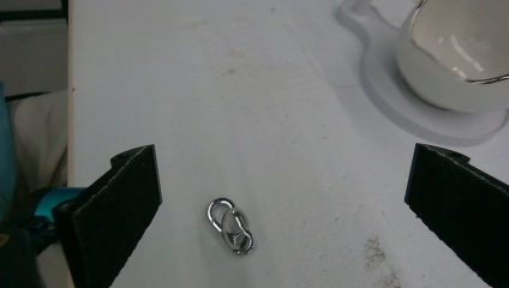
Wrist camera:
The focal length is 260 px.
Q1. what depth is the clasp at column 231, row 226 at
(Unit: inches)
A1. The depth is 8.1 inches.

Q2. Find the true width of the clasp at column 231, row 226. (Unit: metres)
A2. Something like 0.022 metres.

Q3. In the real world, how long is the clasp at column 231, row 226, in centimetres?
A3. It comes to about 4.9 centimetres.

